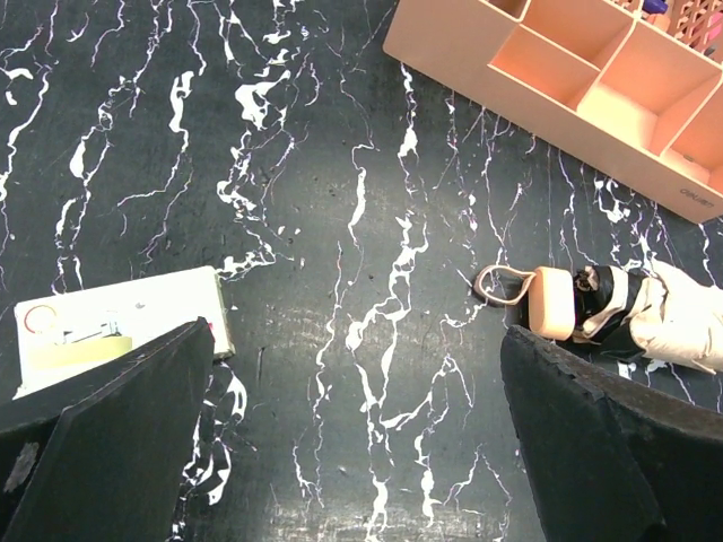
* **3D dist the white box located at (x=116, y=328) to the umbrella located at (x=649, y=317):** 34 cm
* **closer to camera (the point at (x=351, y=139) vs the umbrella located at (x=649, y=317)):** the umbrella located at (x=649, y=317)
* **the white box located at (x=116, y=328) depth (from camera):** 28 cm
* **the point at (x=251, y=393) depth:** 32 cm
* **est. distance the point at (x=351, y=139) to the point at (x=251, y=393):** 20 cm
